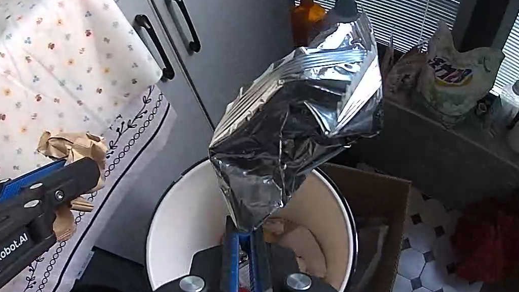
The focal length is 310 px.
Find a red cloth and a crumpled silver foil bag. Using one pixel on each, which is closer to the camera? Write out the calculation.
Red cloth: at (497, 236), depth ≈ 62.2 cm
Crumpled silver foil bag: at (300, 120), depth ≈ 9.6 cm
Compare the depths: 9.6 < 62.2
Answer: crumpled silver foil bag
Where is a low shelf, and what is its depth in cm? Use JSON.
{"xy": [442, 150], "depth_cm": 73.2}
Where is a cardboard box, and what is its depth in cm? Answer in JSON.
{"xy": [381, 231], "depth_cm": 64.6}
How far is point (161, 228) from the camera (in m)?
0.370
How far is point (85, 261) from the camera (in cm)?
44.5
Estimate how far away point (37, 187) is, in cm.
12.2
